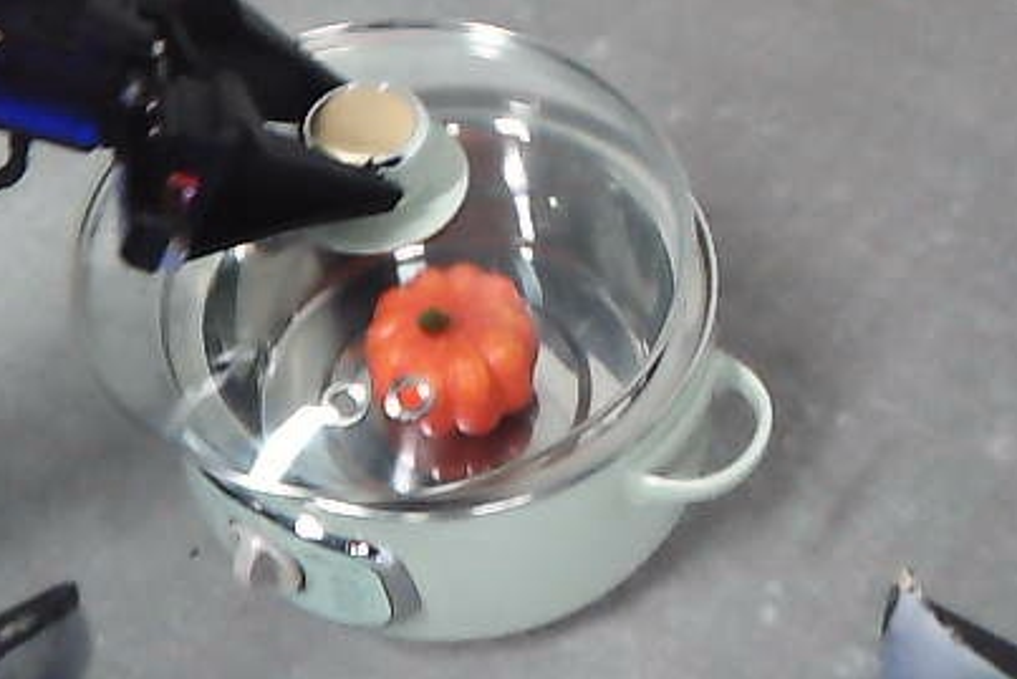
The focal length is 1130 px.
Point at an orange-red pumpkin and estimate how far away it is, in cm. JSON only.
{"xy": [450, 352], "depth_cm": 49.4}
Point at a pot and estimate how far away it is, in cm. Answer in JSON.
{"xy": [521, 554], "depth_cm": 44.7}
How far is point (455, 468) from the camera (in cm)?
53.2
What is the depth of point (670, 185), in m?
0.50
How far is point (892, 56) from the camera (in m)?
0.74
